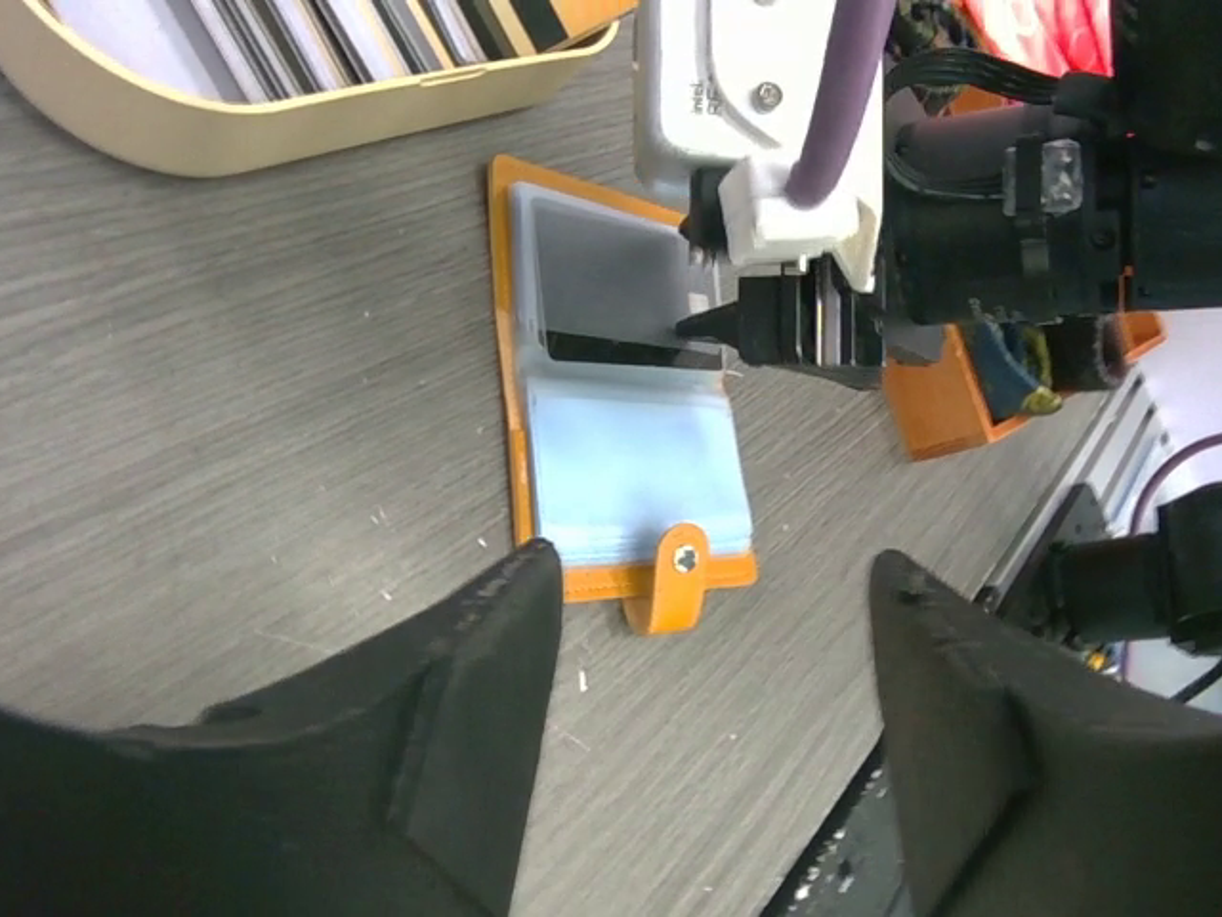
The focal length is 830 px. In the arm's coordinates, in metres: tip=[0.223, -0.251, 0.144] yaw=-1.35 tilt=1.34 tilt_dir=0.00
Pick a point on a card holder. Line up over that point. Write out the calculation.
Card holder: at (621, 430)
Spot straight below the gripper: (409, 647)
Offset right in the image ≈ 0.061 m
Offset up in the image ≈ 0.082 m
Image right, in the arm's axes = (cos(yaw), sin(yaw)) = (cos(-1.35), sin(-1.35)) = (0.219, -0.976)
Image up, in the arm's axes = (-sin(yaw), cos(yaw)) = (0.976, 0.219)
Move = offset right × image right + offset up × image up = 0.061 × (0.219, -0.976) + 0.082 × (0.976, 0.219) = (0.093, -0.042) m
New position = tip + move = (0.223, -0.251) + (0.093, -0.042) = (0.316, -0.293) m
Distance to move = √(0.093² + (-0.042)²) = 0.102 m
Already lined up (within 0.02 m)? 0.102 ≥ 0.02, so no
